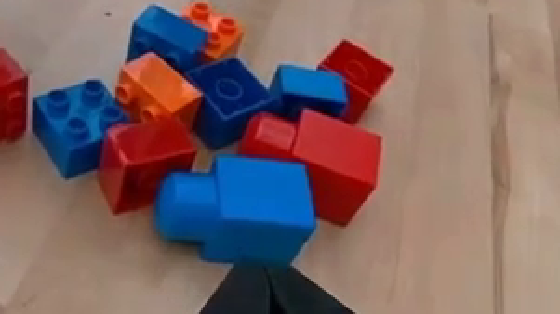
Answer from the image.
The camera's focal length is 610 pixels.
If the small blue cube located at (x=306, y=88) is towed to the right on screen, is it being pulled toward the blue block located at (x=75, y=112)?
no
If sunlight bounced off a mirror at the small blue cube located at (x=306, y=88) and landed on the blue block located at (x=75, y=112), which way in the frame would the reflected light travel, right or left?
left
